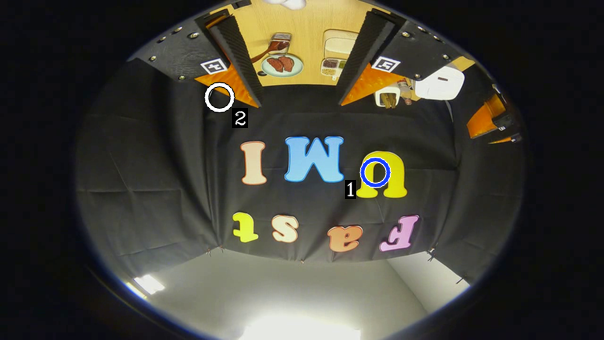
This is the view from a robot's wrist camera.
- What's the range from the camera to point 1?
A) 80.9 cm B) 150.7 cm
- A)
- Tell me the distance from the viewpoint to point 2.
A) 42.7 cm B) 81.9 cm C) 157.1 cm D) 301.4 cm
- B)
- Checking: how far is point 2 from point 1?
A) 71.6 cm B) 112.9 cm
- B)
